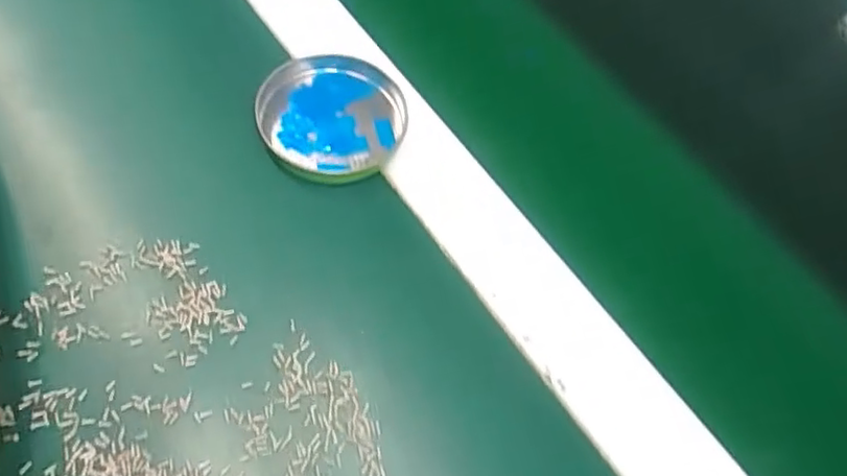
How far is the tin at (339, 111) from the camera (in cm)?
30.6
